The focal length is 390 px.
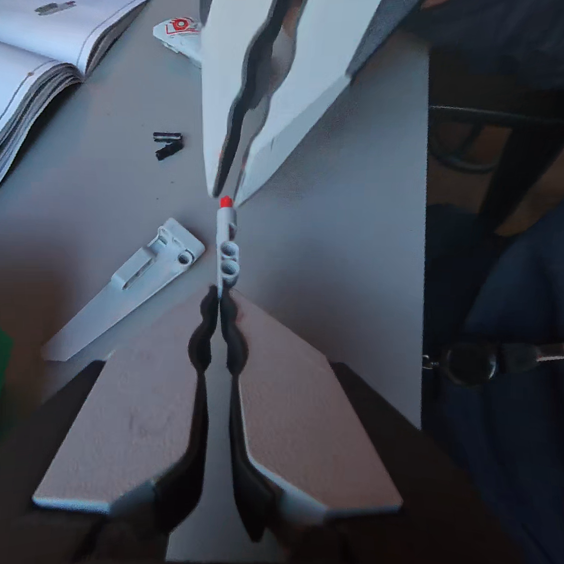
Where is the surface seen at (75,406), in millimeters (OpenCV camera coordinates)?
(-44, 27, 74)

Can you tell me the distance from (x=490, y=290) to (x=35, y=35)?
33.7cm

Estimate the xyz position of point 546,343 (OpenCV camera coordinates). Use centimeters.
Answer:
(13.7, 3.7, 22.9)

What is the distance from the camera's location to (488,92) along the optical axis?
0.403m

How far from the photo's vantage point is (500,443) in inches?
8.92

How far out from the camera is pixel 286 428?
7.6 centimetres

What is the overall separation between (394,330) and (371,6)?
12.4 centimetres

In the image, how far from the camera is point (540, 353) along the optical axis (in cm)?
22.0

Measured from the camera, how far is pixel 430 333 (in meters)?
0.289

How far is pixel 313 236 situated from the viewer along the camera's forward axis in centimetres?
20.7

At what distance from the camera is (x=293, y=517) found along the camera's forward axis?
6.4 centimetres

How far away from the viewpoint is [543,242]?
26.9cm

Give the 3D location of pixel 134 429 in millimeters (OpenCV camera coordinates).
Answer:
(-30, 30, 71)

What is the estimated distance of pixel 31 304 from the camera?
168mm
